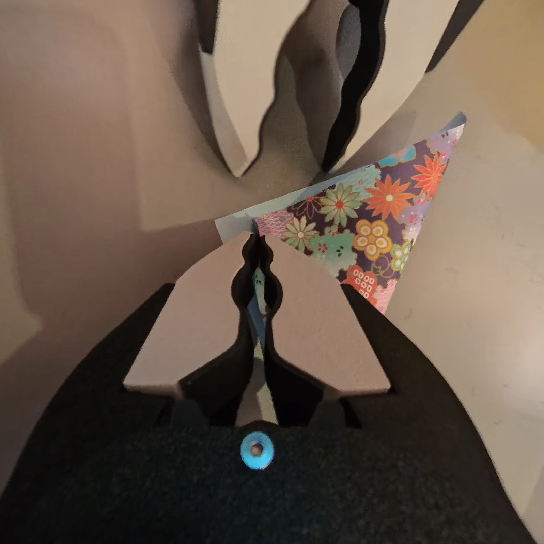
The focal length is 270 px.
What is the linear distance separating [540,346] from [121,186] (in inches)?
13.09

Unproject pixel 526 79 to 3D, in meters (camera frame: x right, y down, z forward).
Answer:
(0.181, -0.138, 0.198)

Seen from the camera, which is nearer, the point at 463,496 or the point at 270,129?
the point at 463,496

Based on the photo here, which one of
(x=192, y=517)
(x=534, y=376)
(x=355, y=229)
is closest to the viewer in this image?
(x=192, y=517)

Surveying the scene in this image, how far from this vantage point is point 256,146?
111 mm

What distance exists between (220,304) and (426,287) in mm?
160

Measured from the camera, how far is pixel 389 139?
16.5 centimetres

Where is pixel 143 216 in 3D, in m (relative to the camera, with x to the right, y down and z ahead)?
(-0.060, -0.026, 0.124)

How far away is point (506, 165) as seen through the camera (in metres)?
0.20

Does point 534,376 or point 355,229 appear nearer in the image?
point 355,229

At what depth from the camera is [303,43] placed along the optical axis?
5.46 inches

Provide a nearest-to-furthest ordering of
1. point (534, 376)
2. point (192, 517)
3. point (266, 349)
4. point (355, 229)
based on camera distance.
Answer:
point (192, 517) < point (266, 349) < point (355, 229) < point (534, 376)

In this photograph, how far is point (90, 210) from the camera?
116 millimetres

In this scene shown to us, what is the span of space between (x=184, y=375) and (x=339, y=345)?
0.132 ft

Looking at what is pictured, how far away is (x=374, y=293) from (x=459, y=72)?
0.16 meters

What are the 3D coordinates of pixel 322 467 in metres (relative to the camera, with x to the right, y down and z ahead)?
(0.008, 0.033, 0.049)

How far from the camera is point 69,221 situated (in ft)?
0.37

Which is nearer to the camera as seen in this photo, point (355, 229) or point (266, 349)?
point (266, 349)

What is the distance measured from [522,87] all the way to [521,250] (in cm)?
11.7

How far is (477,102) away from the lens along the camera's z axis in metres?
0.18

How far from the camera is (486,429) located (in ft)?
0.77

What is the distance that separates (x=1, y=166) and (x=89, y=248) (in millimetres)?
44

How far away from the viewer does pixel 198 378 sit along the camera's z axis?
65 millimetres
